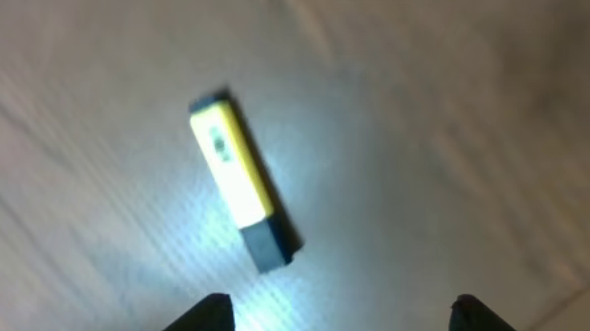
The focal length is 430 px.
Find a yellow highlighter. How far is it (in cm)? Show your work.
Position in the image: (218, 125)
Opposite edges: (205, 96), (281, 265)
Size in the image = √((281 − 205)² + (265 − 96)²) = 185 px
Actual size ≈ 11.7 cm
Depth = focal length × actual size ÷ size in the image = 430 × 11.7 ÷ 185 = 27.2 cm
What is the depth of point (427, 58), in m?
0.246
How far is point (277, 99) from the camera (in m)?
0.265
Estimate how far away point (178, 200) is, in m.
0.291
